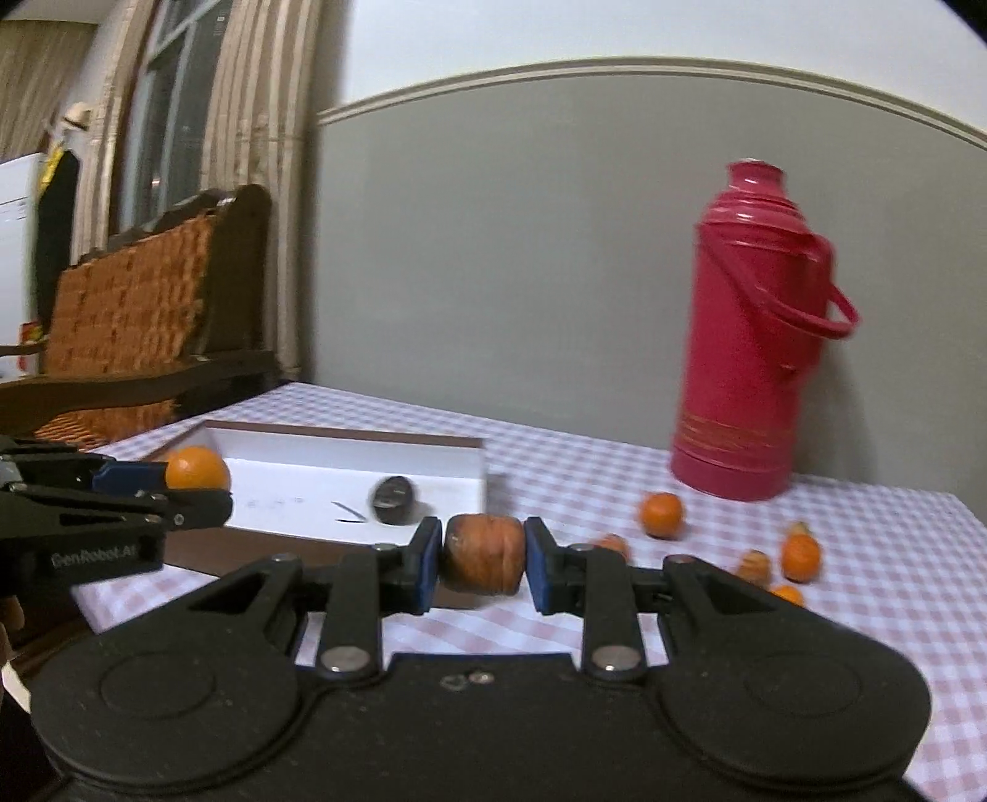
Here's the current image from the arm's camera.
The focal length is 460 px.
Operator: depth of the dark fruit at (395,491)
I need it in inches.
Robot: 14.9 in
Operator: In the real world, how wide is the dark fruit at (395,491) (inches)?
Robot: 1.6 in
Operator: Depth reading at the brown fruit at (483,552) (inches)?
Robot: 4.9 in
